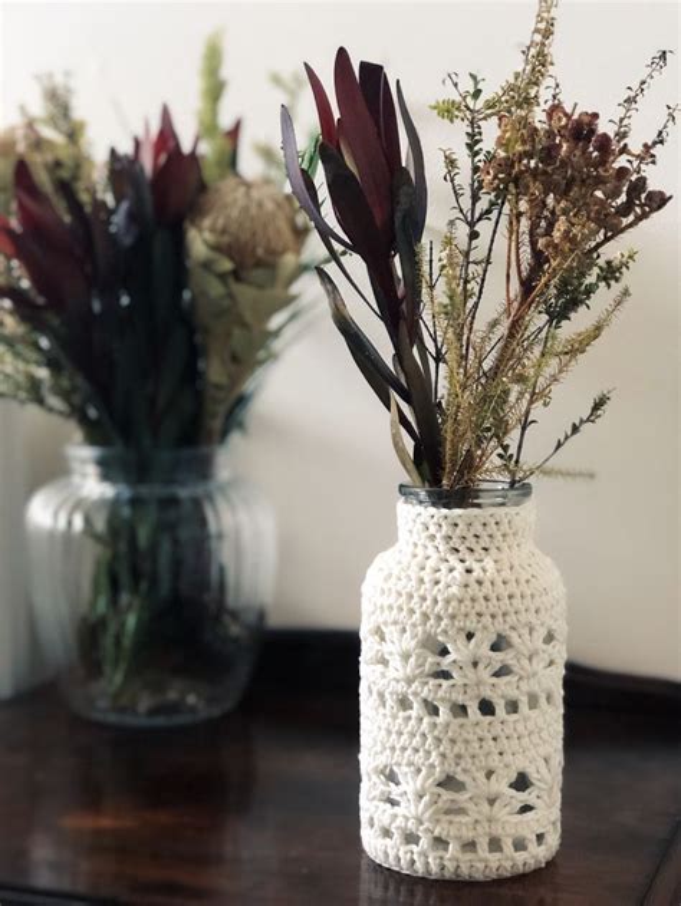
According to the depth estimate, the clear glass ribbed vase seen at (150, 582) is 134 cm from the camera.
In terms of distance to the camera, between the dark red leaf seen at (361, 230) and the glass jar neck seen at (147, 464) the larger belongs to the glass jar neck.
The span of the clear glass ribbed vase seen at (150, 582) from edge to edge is 18 cm.
